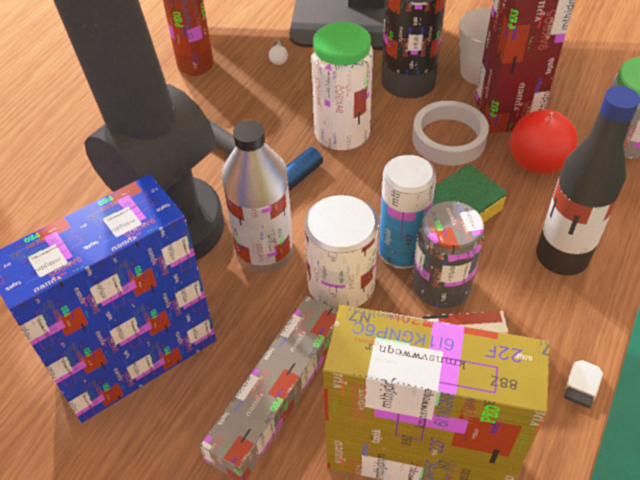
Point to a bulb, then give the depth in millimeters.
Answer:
(278, 53), 1047 millimeters

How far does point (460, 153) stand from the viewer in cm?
92.0

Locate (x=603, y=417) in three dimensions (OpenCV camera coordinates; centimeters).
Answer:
(27.5, 17.2, 72.1)

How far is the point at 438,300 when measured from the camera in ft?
2.582

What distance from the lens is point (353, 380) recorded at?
1.805 feet

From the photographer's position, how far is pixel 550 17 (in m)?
0.836

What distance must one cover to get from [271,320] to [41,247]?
0.892 ft

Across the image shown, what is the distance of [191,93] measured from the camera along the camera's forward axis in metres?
1.033

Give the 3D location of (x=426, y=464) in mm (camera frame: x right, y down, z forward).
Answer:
(91, 193, 639)

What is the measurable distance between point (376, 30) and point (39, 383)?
67.6 centimetres

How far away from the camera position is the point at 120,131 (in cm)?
71.9

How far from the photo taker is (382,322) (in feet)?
1.879

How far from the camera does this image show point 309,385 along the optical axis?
0.750 metres

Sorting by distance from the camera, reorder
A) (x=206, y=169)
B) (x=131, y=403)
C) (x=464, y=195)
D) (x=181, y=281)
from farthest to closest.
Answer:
(x=206, y=169)
(x=464, y=195)
(x=131, y=403)
(x=181, y=281)

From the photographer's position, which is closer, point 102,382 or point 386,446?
point 386,446

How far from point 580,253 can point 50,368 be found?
0.542 metres

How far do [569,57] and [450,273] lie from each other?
0.486 meters

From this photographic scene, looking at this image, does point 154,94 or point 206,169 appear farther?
point 206,169
